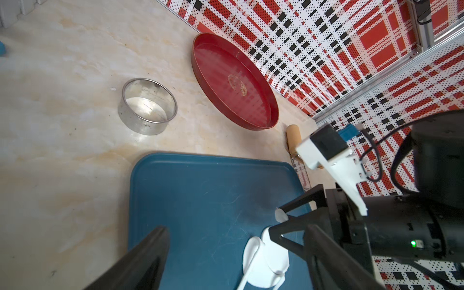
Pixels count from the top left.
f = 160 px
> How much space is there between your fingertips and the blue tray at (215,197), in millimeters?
Approximately 158mm.
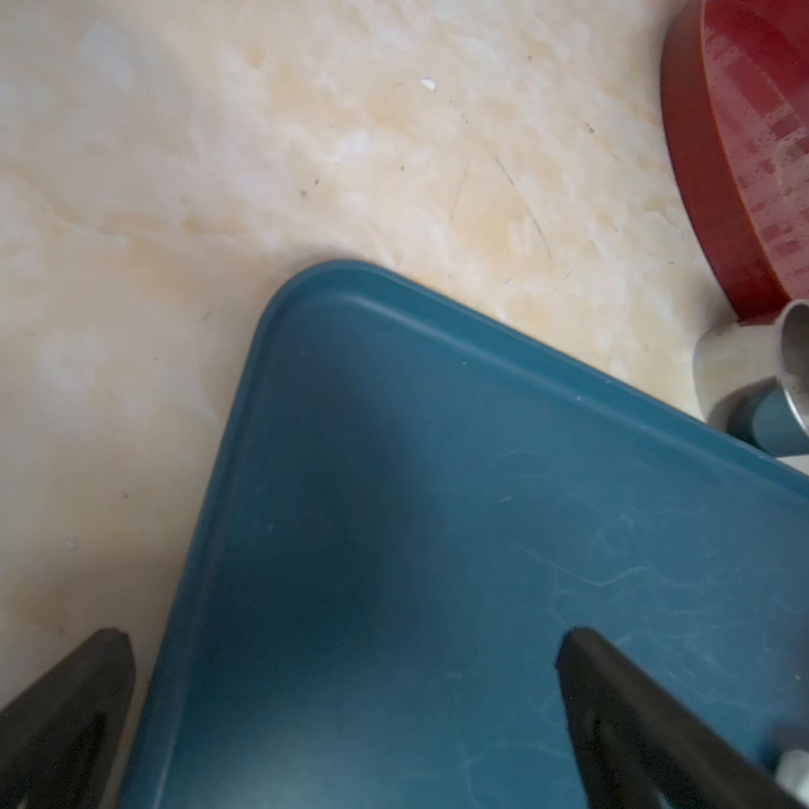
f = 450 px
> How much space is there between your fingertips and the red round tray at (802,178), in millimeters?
Approximately 442mm.
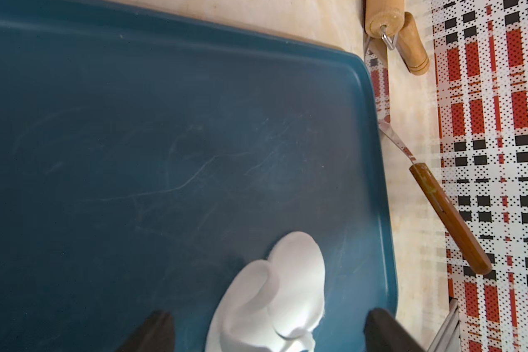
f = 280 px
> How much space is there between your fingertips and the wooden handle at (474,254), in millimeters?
Approximately 255mm.
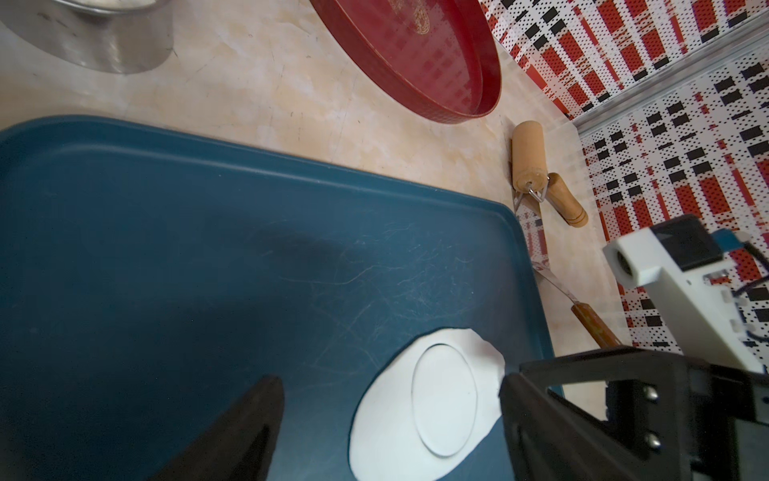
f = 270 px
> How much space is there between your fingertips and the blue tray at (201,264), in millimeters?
Approximately 102mm.
